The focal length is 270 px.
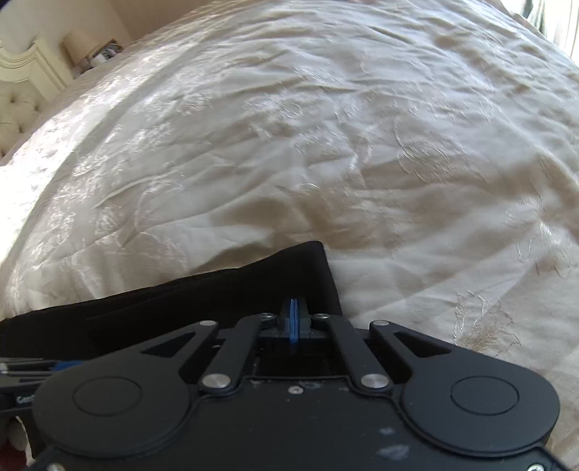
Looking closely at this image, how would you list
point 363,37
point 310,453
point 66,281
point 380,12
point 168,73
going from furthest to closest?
point 168,73
point 380,12
point 363,37
point 66,281
point 310,453

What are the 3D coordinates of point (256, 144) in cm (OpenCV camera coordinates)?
(-3.8, -8.6, 23.7)

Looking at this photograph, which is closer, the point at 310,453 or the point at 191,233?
the point at 310,453

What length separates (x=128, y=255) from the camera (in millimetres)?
216

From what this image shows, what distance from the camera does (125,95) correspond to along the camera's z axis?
484 millimetres

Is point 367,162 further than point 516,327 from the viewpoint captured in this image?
Yes

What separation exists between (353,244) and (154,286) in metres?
0.153

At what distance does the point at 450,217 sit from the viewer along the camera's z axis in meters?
0.159

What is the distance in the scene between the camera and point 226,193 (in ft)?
0.723

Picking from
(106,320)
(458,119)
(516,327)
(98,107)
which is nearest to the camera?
(516,327)

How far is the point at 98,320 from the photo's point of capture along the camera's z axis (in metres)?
0.162

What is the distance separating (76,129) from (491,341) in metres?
0.892

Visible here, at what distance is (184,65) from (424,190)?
0.535m

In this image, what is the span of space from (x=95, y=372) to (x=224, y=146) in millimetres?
234

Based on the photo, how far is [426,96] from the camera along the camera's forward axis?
0.713ft

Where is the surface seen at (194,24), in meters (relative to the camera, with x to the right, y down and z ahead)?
(-0.356, -0.735, 0.662)

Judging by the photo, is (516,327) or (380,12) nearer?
(516,327)

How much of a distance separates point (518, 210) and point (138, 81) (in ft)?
2.511

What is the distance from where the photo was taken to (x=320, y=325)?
102mm

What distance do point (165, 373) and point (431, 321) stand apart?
0.134m

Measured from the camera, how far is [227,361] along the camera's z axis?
64mm

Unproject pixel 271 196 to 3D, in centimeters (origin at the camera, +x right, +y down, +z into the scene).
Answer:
(-2.0, -3.1, 20.4)

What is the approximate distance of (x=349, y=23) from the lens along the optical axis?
0.348m
